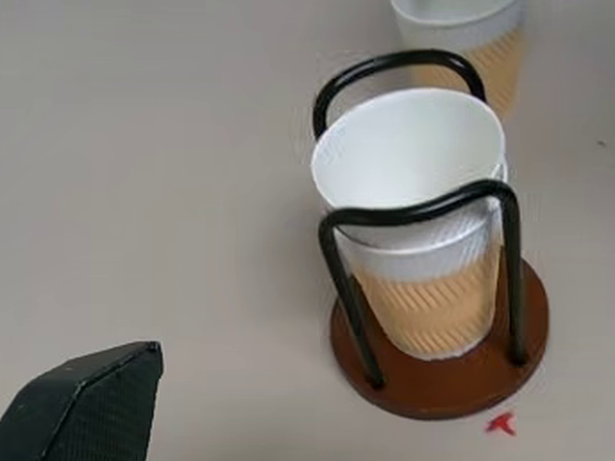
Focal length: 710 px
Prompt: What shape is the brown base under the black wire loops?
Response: Round, like a flat disc

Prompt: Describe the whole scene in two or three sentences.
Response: White paper cups with tan ribbed bands sit in a holder with a brown base and two black wire loops, on a plain light grey surface. Another similar cup stands behind it, partly cut off by the top of the photo. A dark gripper part shows at the lower left, and there is a small red mark near the holder.

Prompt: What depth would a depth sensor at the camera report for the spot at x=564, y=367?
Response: around 11.6 inches

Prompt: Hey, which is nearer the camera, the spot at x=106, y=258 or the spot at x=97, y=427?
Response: the spot at x=97, y=427

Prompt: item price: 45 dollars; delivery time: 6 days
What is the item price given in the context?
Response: 45 dollars

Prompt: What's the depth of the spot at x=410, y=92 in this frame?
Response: around 11.0 inches

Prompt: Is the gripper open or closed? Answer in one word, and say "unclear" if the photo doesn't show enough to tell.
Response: Unclear

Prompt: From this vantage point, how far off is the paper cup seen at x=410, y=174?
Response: around 11.4 inches

